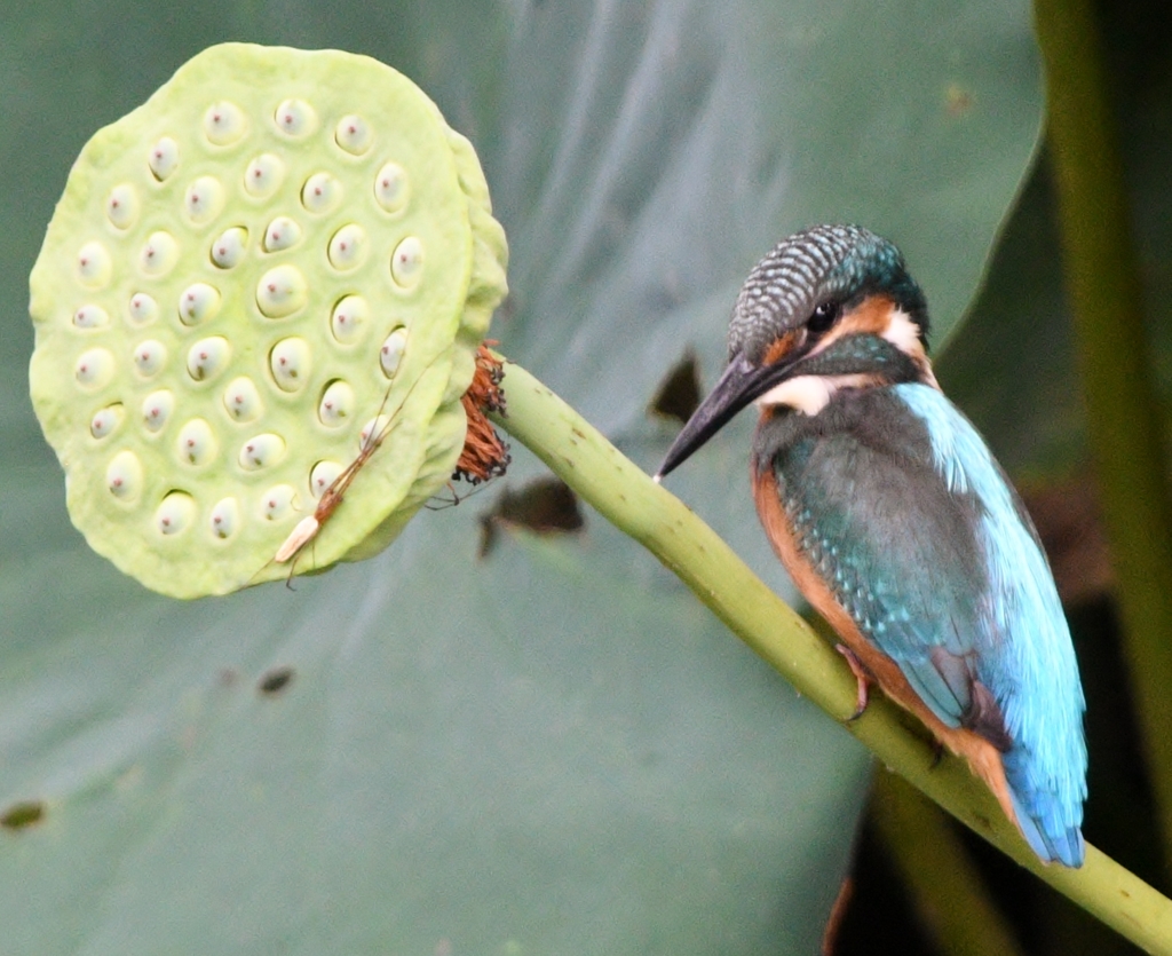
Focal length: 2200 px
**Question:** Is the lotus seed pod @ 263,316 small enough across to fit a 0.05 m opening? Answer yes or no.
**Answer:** no

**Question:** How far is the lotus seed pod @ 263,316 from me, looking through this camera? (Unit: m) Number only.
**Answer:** 0.421

